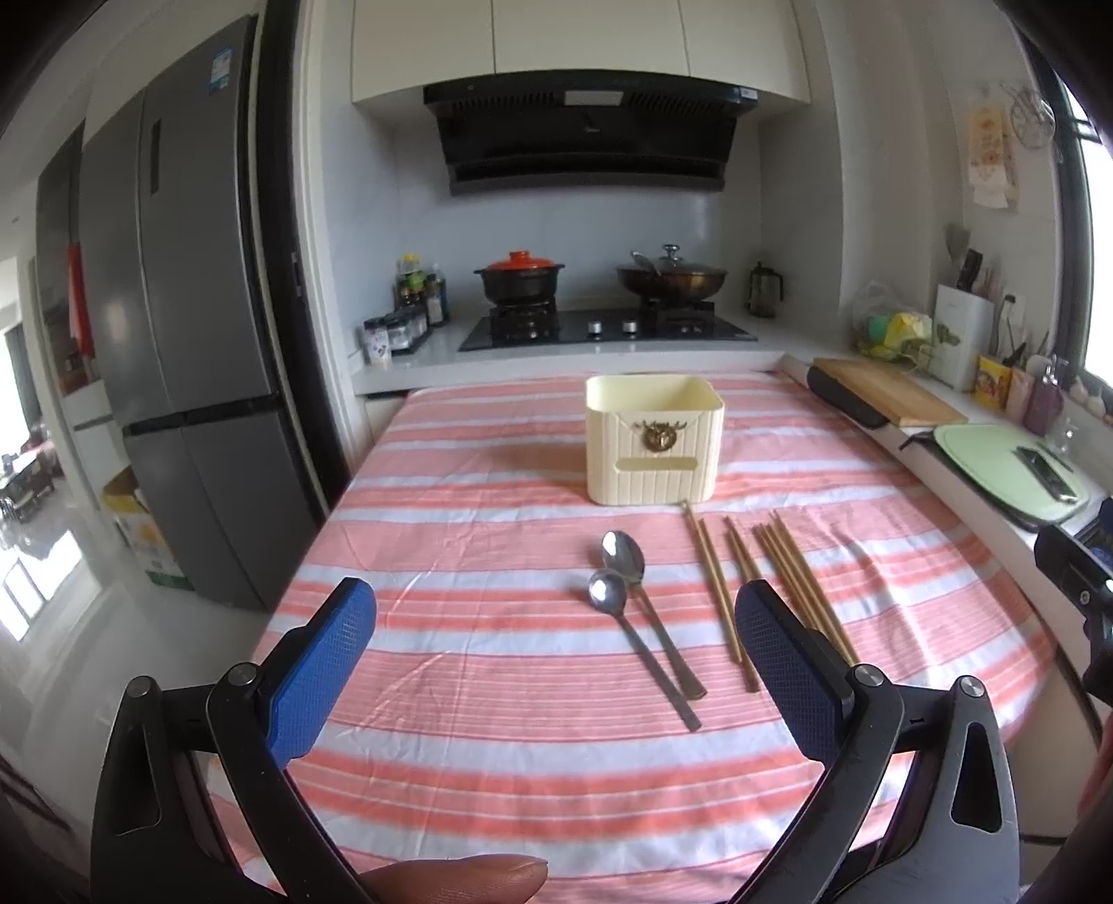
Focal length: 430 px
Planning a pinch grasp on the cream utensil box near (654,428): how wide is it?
15.6 centimetres
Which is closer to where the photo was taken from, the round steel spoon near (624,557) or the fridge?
the round steel spoon
